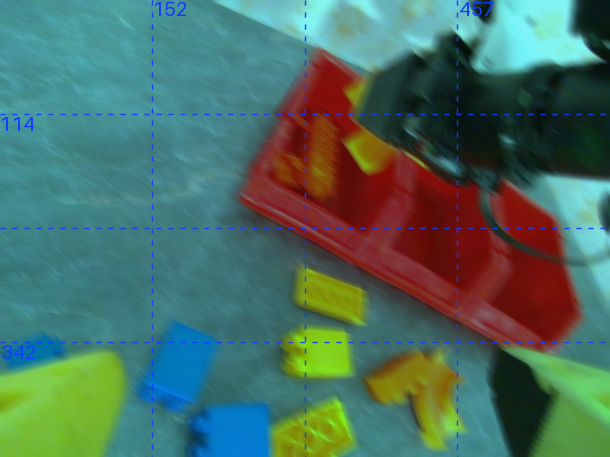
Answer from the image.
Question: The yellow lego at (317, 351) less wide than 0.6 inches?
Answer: No

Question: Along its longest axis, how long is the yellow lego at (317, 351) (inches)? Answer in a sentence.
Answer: Lengthwise, the yellow lego at (317, 351) comes in at around 1.9 inches.

